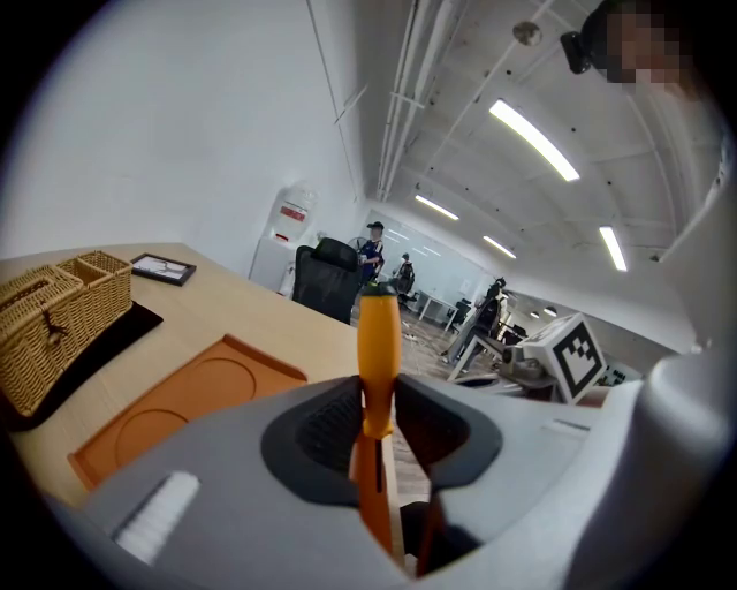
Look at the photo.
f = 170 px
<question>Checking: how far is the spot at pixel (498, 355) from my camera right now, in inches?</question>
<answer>54.4 inches</answer>
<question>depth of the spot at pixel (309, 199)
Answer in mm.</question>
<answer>1222 millimeters</answer>
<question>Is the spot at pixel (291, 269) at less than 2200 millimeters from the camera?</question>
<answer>Yes</answer>
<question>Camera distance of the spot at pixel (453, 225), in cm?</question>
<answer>456.0 centimeters</answer>
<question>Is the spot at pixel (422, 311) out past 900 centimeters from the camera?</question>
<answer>No</answer>
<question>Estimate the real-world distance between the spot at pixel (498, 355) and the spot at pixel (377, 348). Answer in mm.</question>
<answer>1845 millimeters</answer>
